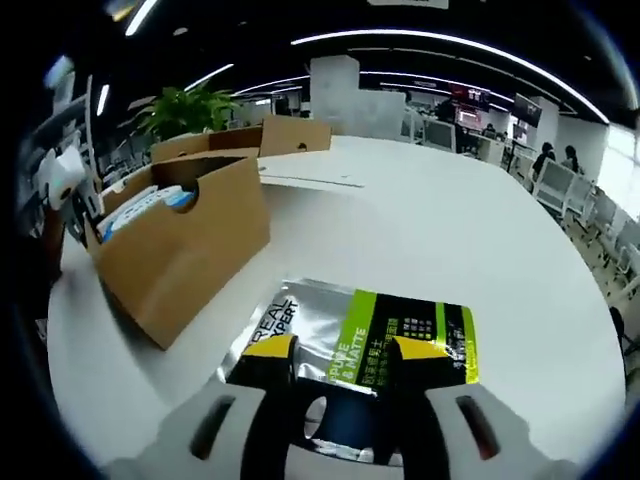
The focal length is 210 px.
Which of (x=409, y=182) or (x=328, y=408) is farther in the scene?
(x=409, y=182)

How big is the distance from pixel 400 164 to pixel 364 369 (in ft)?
1.524

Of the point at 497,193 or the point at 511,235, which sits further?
the point at 497,193

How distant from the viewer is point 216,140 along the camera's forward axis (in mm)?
360

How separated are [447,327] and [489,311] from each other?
0.054 metres

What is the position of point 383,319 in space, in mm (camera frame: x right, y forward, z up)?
(33, 135, -52)

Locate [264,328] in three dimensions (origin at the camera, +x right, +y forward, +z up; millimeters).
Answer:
(-49, 133, -59)

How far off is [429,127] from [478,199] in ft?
7.491

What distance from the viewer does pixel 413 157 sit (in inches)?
21.24

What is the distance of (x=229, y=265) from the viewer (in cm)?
16.8

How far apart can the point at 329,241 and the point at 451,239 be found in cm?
14.1

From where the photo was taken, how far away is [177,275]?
0.115 meters

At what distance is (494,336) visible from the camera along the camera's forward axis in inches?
4.58

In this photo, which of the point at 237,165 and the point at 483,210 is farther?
the point at 483,210

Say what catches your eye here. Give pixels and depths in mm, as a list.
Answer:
- broad white table (420, 230): 235 mm
- green potted plant (188, 106): 472 mm
- brown cardboard shoe box (190, 240): 121 mm

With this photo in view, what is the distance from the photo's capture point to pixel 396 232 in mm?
231

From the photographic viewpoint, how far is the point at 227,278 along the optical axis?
0.168 m

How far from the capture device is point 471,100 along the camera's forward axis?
2.020 m
